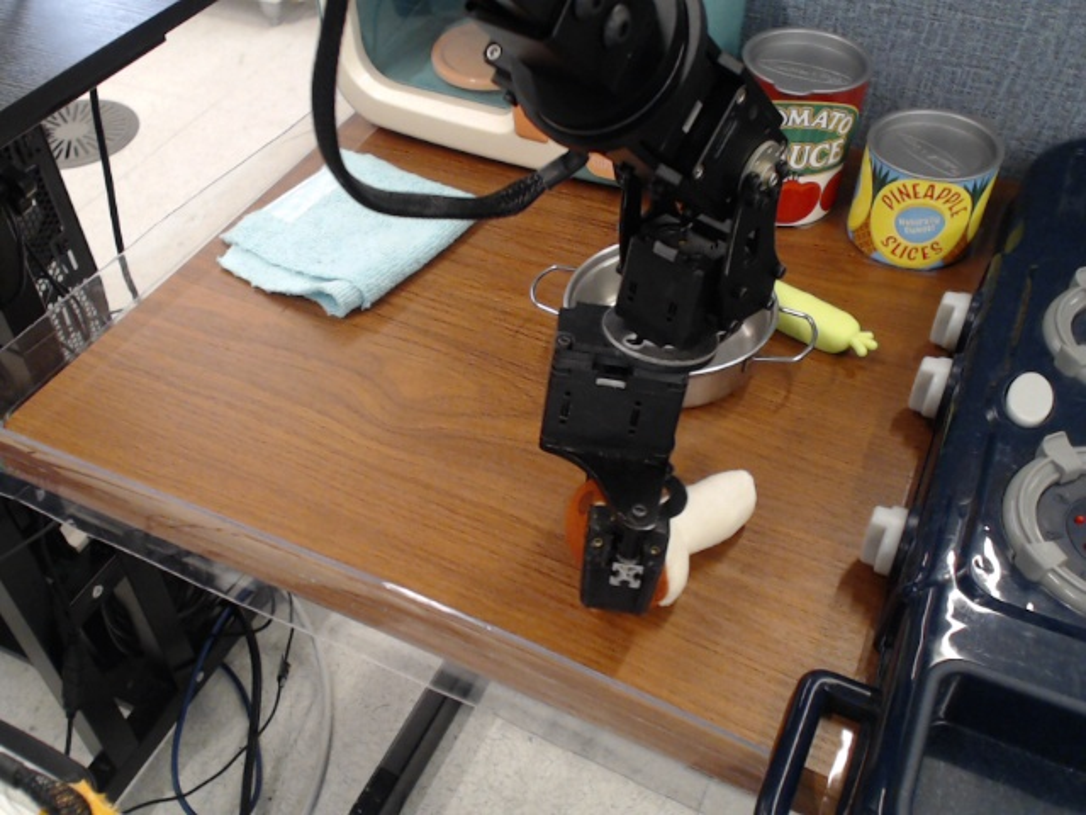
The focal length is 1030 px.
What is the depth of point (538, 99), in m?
0.24
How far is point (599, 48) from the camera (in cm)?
22.0
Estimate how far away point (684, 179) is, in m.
0.27
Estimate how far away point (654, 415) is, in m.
0.35
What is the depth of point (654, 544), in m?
0.36
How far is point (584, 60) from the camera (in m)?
0.22
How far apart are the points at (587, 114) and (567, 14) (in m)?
0.03
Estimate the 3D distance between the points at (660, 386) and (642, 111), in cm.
12.7
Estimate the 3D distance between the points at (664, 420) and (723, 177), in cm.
9.6
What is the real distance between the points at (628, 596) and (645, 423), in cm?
7.1
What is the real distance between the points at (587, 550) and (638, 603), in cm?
3.4
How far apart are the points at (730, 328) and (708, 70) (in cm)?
9.5
